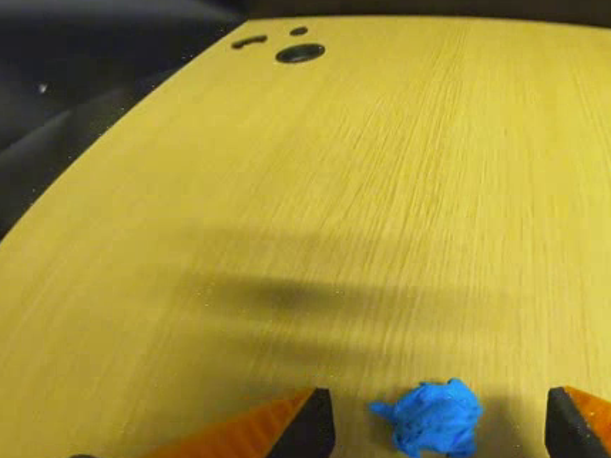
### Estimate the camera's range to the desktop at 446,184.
Approx. 25.9 centimeters.

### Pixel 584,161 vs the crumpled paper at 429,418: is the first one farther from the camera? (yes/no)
Yes.

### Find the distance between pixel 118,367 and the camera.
Approx. 20.3 centimeters.

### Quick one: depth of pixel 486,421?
Approx. 15.4 centimeters.

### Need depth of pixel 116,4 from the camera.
Approx. 48.5 centimeters.

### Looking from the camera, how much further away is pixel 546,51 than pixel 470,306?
Approx. 18.1 centimeters.

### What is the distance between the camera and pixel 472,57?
Approx. 38.4 centimeters.

